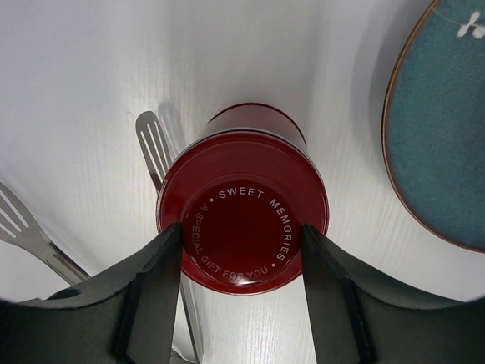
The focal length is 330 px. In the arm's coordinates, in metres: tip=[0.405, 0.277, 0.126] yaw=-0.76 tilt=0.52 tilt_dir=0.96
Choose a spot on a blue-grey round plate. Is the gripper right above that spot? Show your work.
Blue-grey round plate: at (446, 121)
Going straight down, the gripper lands at: (242, 232)
Offset right in the image ≈ 0.132 m
Offset up in the image ≈ 0.034 m
Image right, in the arm's axes = (cos(yaw), sin(yaw)) = (cos(-0.76), sin(-0.76)) = (0.725, -0.689)
Image up, in the arm's axes = (-sin(yaw), cos(yaw)) = (0.689, 0.725)
Move = offset right × image right + offset up × image up = 0.132 × (0.725, -0.689) + 0.034 × (0.689, 0.725) = (0.119, -0.066) m
Target = tip + move = (0.405, 0.277) + (0.119, -0.066) = (0.524, 0.211) m
Distance to move = √(0.119² + (-0.066)²) = 0.136 m
Lined up (within 0.02 m)? 0.136 ≥ 0.02, so no
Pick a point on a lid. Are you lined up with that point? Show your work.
Lid: at (241, 189)
Going straight down, the gripper lands at: (242, 232)
Offset right in the image ≈ 0.001 m
Offset up in the image ≈ 0.024 m
Image right, in the arm's axes = (cos(yaw), sin(yaw)) = (cos(-0.76), sin(-0.76)) = (0.725, -0.689)
Image up, in the arm's axes = (-sin(yaw), cos(yaw)) = (0.689, 0.725)
Move = offset right × image right + offset up × image up = 0.001 × (0.725, -0.689) + 0.024 × (0.689, 0.725) = (0.017, 0.017) m
Target = tip + move = (0.405, 0.277) + (0.017, 0.017) = (0.422, 0.294) m
Distance to move = √(0.017² + 0.017²) = 0.024 m
Lined up (within 0.02 m)? 0.024 ≥ 0.02, so no
